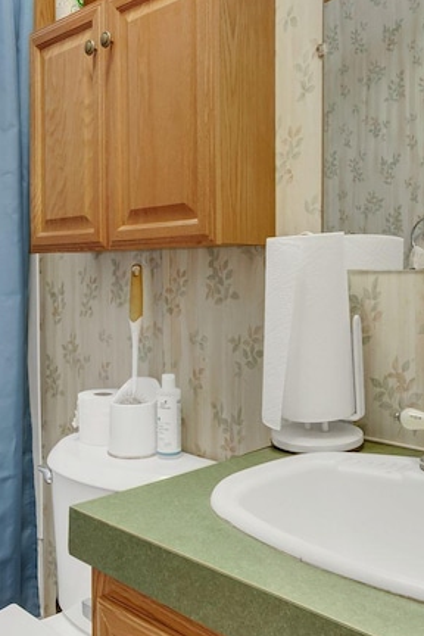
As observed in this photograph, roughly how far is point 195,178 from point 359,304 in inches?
15.0

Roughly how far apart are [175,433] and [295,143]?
65 centimetres

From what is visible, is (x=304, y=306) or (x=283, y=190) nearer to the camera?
(x=304, y=306)

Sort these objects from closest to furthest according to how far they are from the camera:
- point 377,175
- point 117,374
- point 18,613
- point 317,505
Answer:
point 317,505, point 377,175, point 18,613, point 117,374

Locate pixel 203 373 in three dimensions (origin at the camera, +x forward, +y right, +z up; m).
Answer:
(1.50, -0.02, -0.12)

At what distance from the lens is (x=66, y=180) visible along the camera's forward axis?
154 cm

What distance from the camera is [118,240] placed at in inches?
55.2

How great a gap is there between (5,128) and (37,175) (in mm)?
245

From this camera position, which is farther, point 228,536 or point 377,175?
point 377,175

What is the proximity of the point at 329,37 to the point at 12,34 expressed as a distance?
0.96 m

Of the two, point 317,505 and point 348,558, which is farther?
point 317,505

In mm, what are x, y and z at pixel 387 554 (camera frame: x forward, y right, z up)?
(934, 245, -329)

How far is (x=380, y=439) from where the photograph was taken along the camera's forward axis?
1.17 m

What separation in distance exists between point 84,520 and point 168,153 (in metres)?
0.74

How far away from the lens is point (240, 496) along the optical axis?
0.88 metres

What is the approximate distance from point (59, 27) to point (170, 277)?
629 millimetres

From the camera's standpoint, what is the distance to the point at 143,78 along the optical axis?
52.6 inches

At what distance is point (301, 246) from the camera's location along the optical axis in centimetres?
110

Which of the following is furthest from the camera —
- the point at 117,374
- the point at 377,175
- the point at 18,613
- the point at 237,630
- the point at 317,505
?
the point at 117,374

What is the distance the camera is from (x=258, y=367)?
138 cm

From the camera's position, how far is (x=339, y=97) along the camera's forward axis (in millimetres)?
1222

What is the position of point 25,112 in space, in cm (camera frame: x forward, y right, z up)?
(181, -51, 56)

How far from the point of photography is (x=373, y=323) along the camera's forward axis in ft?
3.86
